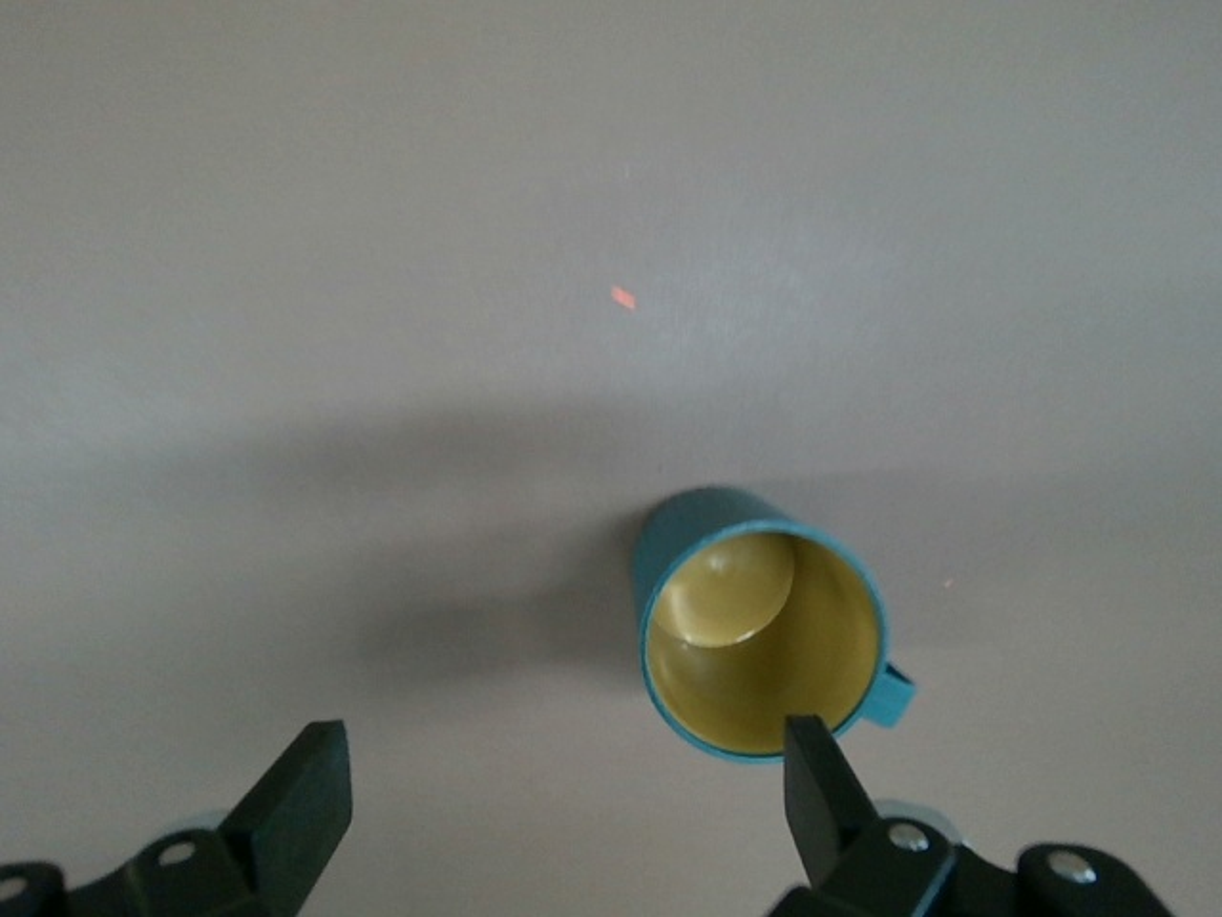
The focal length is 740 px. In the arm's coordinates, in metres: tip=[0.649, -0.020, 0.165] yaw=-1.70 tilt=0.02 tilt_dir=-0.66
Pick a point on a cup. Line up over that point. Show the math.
Cup: pixel (760, 616)
Going straight down, the gripper lands at: (584, 558)
Offset right in the picture ≈ 0.079 m
Offset up in the picture ≈ -0.026 m
Picture right, in the arm's axes = (cos(yaw), sin(yaw)) = (cos(-1.70), sin(-1.70)) = (-0.129, -0.992)
Picture up, in the arm's axes = (-sin(yaw), cos(yaw)) = (0.992, -0.129)
Move = offset right × picture right + offset up × picture up = 0.079 × (-0.129, -0.992) + (-0.026) × (0.992, -0.129) = (-0.036, -0.075) m
New position = tip + move = (0.649, -0.020) + (-0.036, -0.075) = (0.613, -0.095) m
Distance to move = √((-0.036)² + (-0.075)²) = 0.083 m
Lined up to begin with (within 0.02 m)? 0.083 ≥ 0.02, so no
